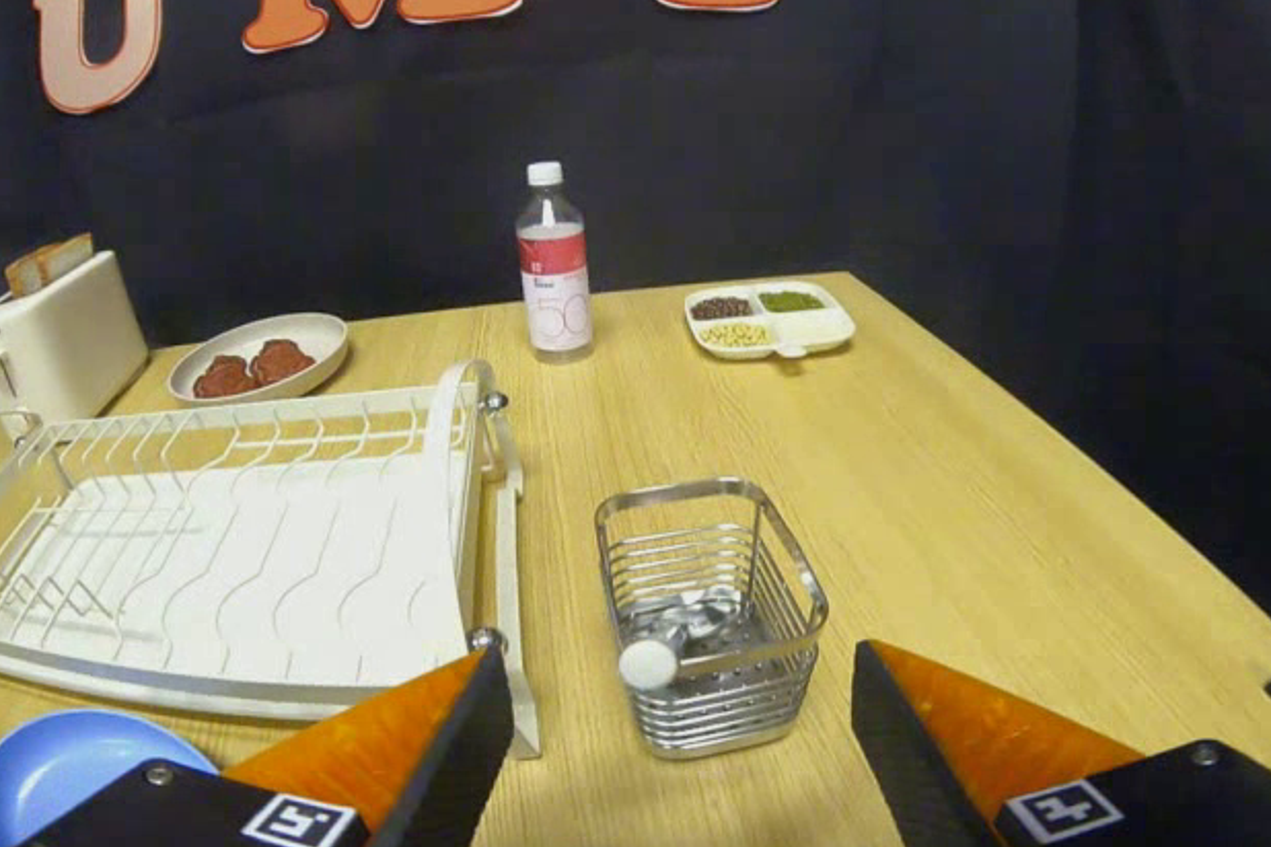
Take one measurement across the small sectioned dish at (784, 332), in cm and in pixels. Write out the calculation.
Physical size ≈ 15.1 cm
Opposite edges: (685, 319), (852, 319)
Size in pixels = 852 − 685 = 167 px
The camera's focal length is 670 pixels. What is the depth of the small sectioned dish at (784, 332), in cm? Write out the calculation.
Depth = focal length × physical size / size in pixels = 670 × 15.1 / 167 = 60.6 cm
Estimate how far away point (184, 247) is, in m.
0.676
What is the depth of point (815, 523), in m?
0.377
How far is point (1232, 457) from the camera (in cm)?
61.0
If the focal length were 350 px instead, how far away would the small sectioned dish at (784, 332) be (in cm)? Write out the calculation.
Depth = focal length × physical size / size in pixels = 350 × 15.1 / 167 = 31.6 cm
